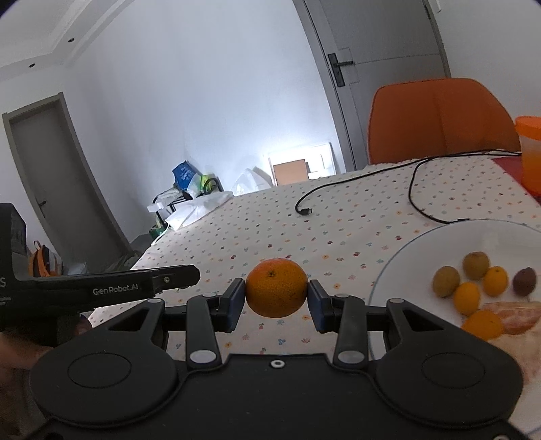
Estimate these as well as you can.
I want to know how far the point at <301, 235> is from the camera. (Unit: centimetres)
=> 36.3 centimetres.
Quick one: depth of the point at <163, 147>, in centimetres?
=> 200.1 centimetres.
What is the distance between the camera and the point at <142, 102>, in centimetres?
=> 180.3 centimetres.
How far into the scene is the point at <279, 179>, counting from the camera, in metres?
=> 1.831 metres.
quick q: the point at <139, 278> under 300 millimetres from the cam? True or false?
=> True.
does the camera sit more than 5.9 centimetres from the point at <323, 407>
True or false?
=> False.
